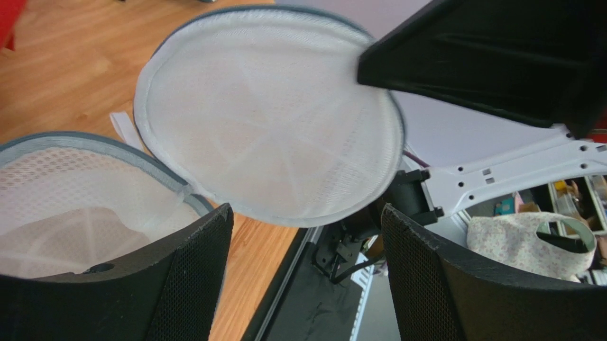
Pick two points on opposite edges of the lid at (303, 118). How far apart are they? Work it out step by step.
True size ≈ 14.2 cm
Edge pixels: (136, 87), (403, 137)
Apparent size = √((403 − 136)² + (137 − 87)²) = 272 px
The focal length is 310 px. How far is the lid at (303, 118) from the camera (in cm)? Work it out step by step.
Depth = focal length × true size / apparent size = 310 × 14.2 / 272 = 16.2 cm
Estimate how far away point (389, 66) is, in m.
0.13
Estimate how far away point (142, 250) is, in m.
0.09
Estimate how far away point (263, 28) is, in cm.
13.0
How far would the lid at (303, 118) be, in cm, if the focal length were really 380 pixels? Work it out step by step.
Depth = focal length × true size / apparent size = 380 × 14.2 / 272 = 19.8 cm
